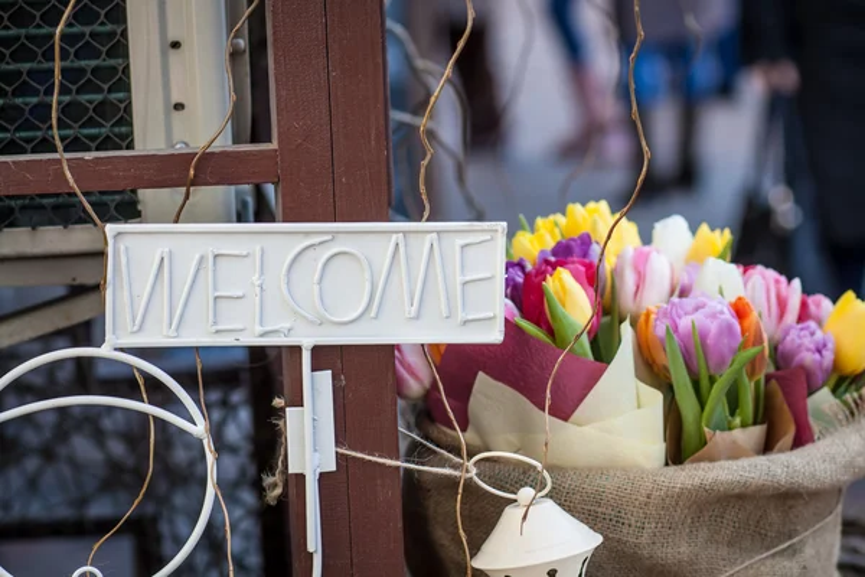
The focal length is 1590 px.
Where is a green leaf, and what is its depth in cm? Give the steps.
Location: (685, 400)
Opposite edges: (668, 326), (695, 452)
Span in the image = sqrt((695 - 668)^2 + (452 - 326)^2) = 129 px
Real span ≈ 10.3 cm
Distance = focal length * real span / span in the image = 1590 * 10.3 / 129 = 127.0 cm
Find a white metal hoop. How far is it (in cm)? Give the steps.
Location: (512, 457)
Opposite edges: (469, 463), (551, 479)
Span in the image = sqrt((551 - 469)^2 + (479 - 463)^2) = 84 px
Real span ≈ 6.1 cm
Distance = focal length * real span / span in the image = 1590 * 6.1 / 84 = 115.5 cm
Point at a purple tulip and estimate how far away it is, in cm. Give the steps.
Location: (707, 331)
Opposite edges: (662, 306), (735, 352)
Span in the image = sqrt((735 - 662)^2 + (352 - 306)^2) = 86 px
Real span ≈ 6.9 cm
Distance = focal length * real span / span in the image = 1590 * 6.9 / 86 = 127.6 cm
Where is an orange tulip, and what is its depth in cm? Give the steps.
Location: (751, 336)
Opposite edges: (743, 297), (761, 375)
Span in the image = sqrt((761 - 743)^2 + (375 - 297)^2) = 80 px
Real span ≈ 6.5 cm
Distance = focal length * real span / span in the image = 1590 * 6.5 / 80 = 129.2 cm
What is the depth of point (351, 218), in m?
1.17
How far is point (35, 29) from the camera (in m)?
1.32
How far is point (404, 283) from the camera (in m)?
1.15
